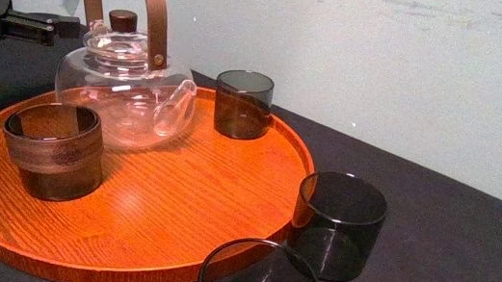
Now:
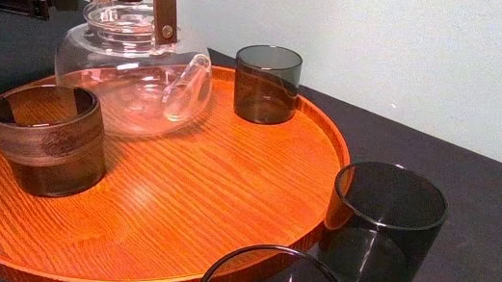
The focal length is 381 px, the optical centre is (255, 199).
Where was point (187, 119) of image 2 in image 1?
[173, 134]
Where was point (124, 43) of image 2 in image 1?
[119, 68]
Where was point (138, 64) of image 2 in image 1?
[130, 86]
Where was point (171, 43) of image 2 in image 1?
[161, 69]
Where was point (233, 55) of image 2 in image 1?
[213, 77]
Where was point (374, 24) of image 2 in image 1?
[335, 54]
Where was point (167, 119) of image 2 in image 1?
[156, 134]
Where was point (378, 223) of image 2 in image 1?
[335, 221]
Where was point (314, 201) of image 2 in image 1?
[283, 204]
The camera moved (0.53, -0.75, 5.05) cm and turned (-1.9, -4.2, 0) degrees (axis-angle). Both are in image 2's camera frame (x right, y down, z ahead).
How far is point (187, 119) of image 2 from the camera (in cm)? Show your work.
In image 1: (173, 134)
Lens distortion: small
Corrected for the turn = (173, 134) rotated by (1.9, 4.2, 0) degrees = (201, 122)
Parallax in x = 201 − 187 = 14 px
Pixels from centre = 201 − 255 = -54 px
Depth = (focal length × move right − pixels from centre × move ahead) / parallax = (381 × 0.53 − (-54) × 5.05) / 14 = (201.93 − (-272.7)) / 14 = 474.63 / 14 = 33.9 cm
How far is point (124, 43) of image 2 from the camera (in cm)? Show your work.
In image 1: (119, 68)
Lens distortion: small
Corrected for the turn = (119, 68) rotated by (1.9, 4.2, 0) degrees = (148, 57)
Parallax in x = 148 − 124 = 24 px
Pixels from centre = 148 − 255 = -107 px
Depth = (focal length × move right − pixels from centre × move ahead) / parallax = (381 × 0.53 − (-107) × 5.05) / 24 = (201.93 − (-540.35)) / 24 = 742.28 / 24 = 30.9 cm
